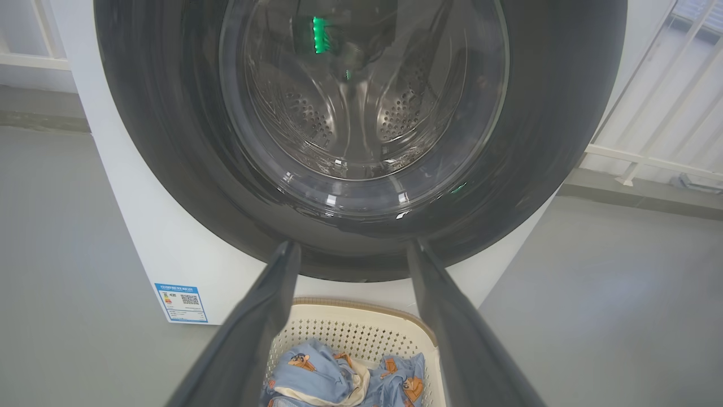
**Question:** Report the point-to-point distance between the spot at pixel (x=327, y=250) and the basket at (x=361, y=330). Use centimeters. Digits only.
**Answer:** 20.8

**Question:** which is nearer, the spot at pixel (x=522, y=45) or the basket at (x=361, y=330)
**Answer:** spot at pixel (x=522, y=45)

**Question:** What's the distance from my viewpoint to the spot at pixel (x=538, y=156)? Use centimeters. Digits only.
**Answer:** 29.0

